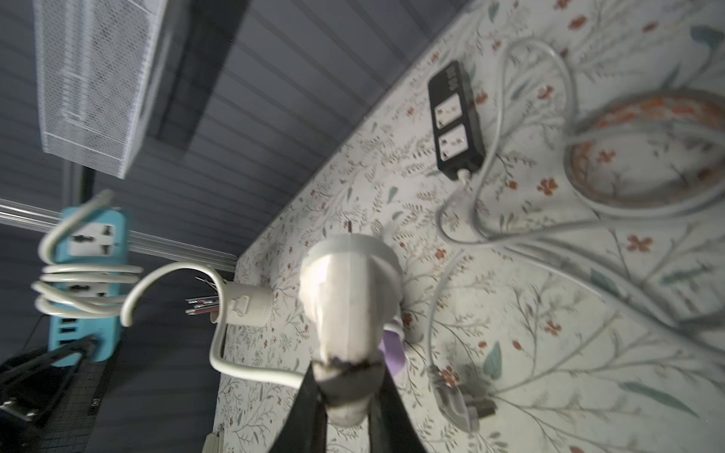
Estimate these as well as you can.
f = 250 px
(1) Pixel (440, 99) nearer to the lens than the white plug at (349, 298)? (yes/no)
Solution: No.
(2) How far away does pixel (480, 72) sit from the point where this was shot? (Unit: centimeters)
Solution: 35.6 cm.
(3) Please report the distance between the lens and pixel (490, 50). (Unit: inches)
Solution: 13.9 in.
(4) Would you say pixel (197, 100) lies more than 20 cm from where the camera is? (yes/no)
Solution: Yes.
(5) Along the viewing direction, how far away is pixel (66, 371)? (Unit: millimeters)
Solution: 266 mm.
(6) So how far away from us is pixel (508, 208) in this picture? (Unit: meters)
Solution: 0.276 m.
